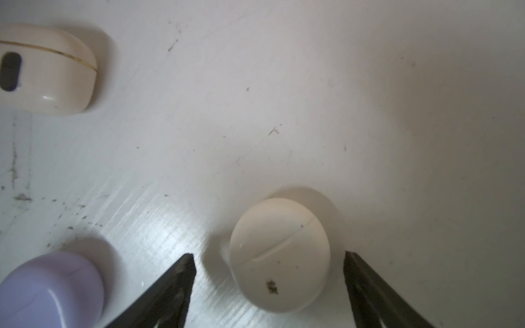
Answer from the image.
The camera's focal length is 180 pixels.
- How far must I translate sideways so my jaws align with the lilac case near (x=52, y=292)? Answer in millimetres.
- Left 105 mm
